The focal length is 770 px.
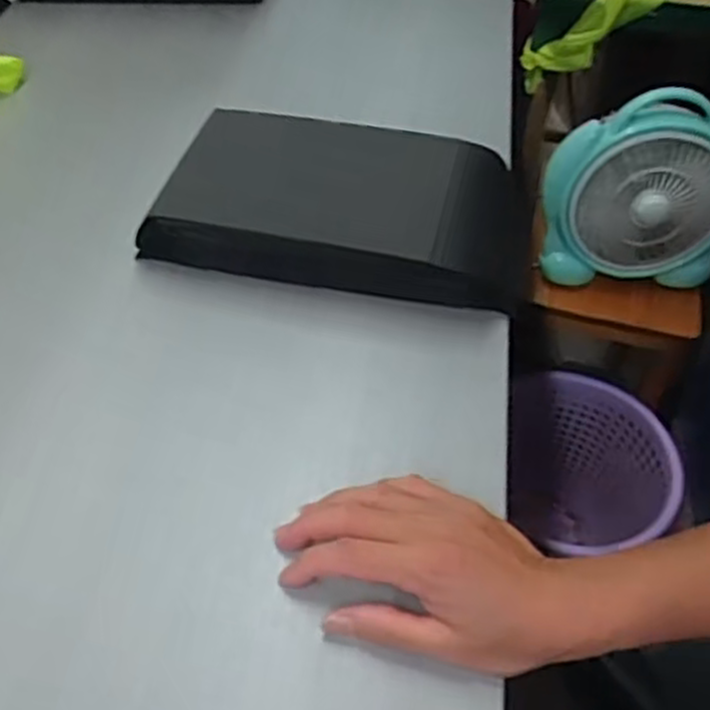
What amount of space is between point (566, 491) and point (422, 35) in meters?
0.77

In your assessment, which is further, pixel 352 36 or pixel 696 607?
pixel 352 36

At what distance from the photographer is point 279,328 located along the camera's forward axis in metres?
0.56

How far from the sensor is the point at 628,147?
89.8cm

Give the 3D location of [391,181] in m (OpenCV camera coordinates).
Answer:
(0.031, -0.152, 0.671)

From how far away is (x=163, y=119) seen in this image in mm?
1038

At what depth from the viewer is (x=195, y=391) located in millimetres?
525

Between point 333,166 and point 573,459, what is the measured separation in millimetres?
759

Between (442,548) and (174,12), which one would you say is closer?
(442,548)

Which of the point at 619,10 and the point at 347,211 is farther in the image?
the point at 619,10

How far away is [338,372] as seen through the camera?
53.9 centimetres

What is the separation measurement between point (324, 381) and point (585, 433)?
0.76 m

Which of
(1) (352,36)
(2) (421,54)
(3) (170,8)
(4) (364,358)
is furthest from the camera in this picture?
(2) (421,54)

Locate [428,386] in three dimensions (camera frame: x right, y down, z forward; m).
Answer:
(0.049, 0.021, 0.532)

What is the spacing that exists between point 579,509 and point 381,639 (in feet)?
3.03

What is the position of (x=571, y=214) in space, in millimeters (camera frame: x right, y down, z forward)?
(263, -173, 961)

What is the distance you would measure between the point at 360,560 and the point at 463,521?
0.06m

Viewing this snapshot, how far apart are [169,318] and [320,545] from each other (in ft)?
0.76

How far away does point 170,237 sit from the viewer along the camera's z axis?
0.57 metres

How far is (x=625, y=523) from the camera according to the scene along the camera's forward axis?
1171 millimetres

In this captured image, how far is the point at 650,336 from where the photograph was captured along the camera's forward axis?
99.1cm

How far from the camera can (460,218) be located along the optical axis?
2.317 ft

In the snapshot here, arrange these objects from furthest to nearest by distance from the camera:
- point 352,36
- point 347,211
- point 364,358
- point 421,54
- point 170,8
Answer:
point 421,54 > point 352,36 > point 170,8 > point 347,211 > point 364,358
